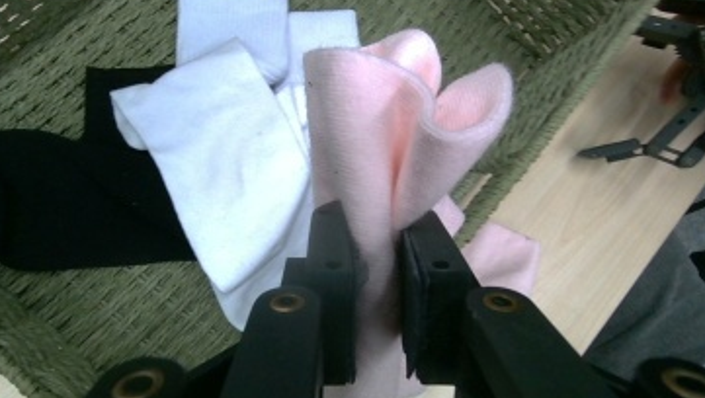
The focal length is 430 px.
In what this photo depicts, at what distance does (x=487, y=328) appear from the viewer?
64mm

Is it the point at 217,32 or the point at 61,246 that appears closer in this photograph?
the point at 61,246

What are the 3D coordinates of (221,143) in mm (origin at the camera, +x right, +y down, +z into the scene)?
(-76, -32, 243)

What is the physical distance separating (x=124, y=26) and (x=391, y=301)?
262mm

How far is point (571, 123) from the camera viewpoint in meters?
0.356

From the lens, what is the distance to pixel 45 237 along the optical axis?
22.9cm

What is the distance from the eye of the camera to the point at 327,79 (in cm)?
8.2

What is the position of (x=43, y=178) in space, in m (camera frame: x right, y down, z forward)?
(-0.172, -0.012, 0.227)

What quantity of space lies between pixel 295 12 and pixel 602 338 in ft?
1.430

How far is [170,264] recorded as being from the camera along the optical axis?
0.834ft

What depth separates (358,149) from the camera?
0.082m

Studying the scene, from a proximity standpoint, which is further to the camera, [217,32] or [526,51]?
[526,51]

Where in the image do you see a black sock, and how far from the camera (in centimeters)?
(41, 203), 22.8 centimeters

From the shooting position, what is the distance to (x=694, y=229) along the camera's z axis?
4.254 feet

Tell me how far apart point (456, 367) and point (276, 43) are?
9.55 inches

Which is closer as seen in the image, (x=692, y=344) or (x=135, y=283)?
(x=135, y=283)

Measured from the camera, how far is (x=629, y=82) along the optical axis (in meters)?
0.376

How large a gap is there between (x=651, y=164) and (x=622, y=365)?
0.210m

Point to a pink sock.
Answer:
[385, 141]
